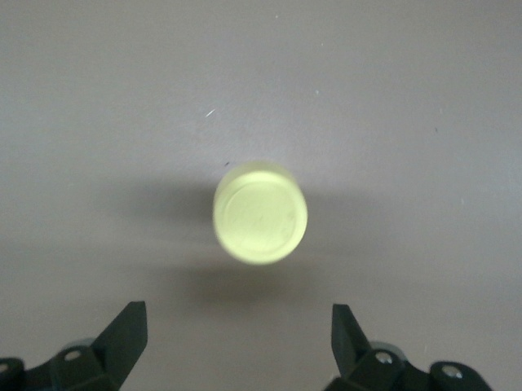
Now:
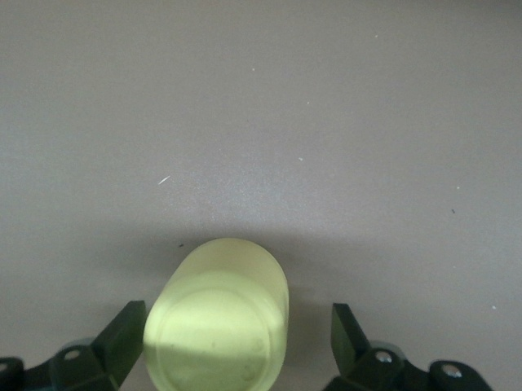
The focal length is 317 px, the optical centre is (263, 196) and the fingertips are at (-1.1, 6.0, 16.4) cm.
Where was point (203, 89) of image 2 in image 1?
[236, 35]
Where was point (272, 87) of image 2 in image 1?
[292, 31]
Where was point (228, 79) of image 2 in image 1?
[256, 25]
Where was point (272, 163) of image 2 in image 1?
[295, 96]
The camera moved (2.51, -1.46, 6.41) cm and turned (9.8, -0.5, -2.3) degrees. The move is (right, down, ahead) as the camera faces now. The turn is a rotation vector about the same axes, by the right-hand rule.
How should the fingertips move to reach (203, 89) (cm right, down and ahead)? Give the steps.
Same point in image 1: (236, 35)
Lens distortion: small
Without the rotation = (236, 35) rotated by (-9.8, 0.5, 2.3) degrees = (246, 98)
Parallax in x = 246 − 203 = 43 px
Pixels from centre = 246 − 263 = -17 px
Depth = (focal length × move right − pixels from centre × move ahead) / parallax = (317 × 2.51 − (-17) × 6.41) / 43 = (795.67 − (-108.97)) / 43 = 904.64 / 43 = 21.0 cm
Right of the camera = (x − centre x) × depth / focal length = (203 − 263) × 21.0 / 317 = -4.0 cm
Down from the camera = (y − centre y) × depth / focal length = (89 − 196) × 21.0 / 317 = -7.1 cm
From the fingertips = (right, down, depth) − fingertips = (-4.0, -7.1, 21.0) − (-1.1, 6.0, 16.4) = (-2.9, -13.1, 4.6) cm
Is that point where the fingertips would close? no
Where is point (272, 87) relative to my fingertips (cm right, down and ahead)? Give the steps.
Same point in image 1: (292, 31)
Lens distortion: small
Without the rotation = (292, 31) rotated by (-9.8, 0.5, 2.3) degrees = (298, 96)
Parallax in x = 298 − 272 = 26 px
Pixels from centre = 298 − 263 = 35 px
Depth = (focal length × move right − pixels from centre × move ahead) / parallax = (317 × 2.51 − 35 × 6.41) / 26 = (795.67 − 224.35) / 26 = 571.32 / 26 = 22.0 cm
Right of the camera = (x − centre x) × depth / focal length = (272 − 263) × 22.0 / 317 = 0.6 cm
Down from the camera = (y − centre y) × depth / focal length = (87 − 196) × 22.0 / 317 = -7.6 cm
From the fingertips = (right, down, depth) − fingertips = (0.6, -7.6, 22.0) − (-1.1, 6.0, 16.4) = (1.7, -13.6, 5.6) cm
Is that point where the fingertips would close? no
